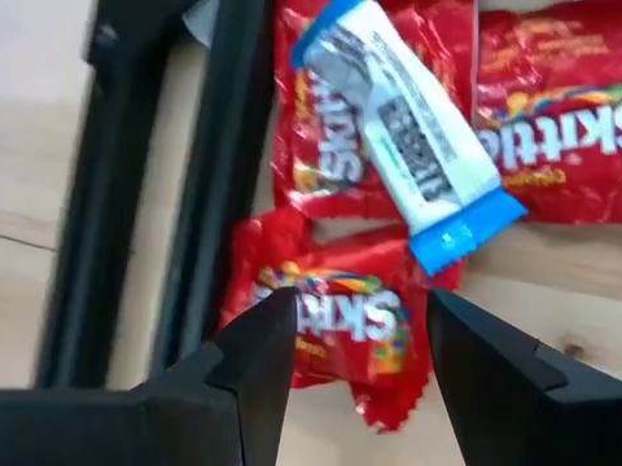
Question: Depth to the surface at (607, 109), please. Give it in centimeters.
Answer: approximately 11.6 cm

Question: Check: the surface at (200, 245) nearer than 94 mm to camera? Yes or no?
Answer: no

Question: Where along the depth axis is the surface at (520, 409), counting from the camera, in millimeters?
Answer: approximately 63 mm

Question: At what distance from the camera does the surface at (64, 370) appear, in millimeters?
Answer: approximately 170 mm

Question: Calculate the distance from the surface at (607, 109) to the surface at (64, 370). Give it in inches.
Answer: approximately 8.3 in

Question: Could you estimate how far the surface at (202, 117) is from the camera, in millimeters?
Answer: approximately 155 mm

